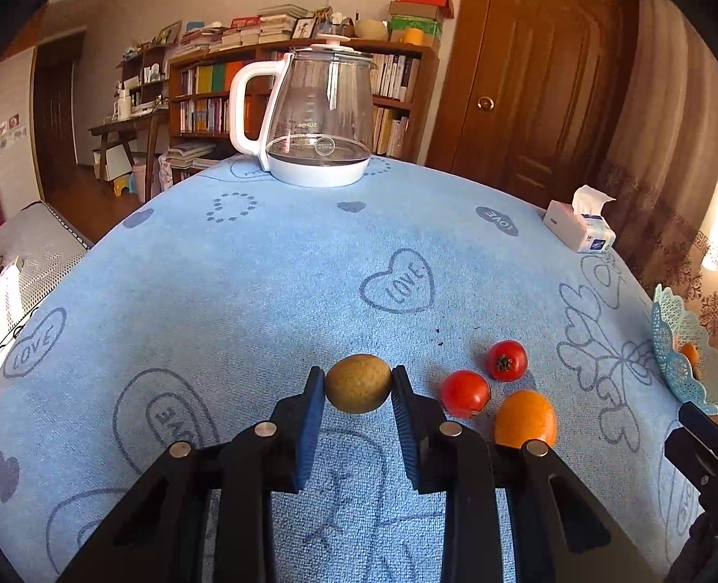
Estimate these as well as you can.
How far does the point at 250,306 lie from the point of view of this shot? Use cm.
About 18.6 cm
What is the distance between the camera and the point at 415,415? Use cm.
About 8.5 cm
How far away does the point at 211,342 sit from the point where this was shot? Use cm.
About 16.0 cm
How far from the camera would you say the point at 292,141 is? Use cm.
About 32.5 cm
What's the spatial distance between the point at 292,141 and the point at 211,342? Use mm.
About 277 mm
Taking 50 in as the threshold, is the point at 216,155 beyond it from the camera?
Yes
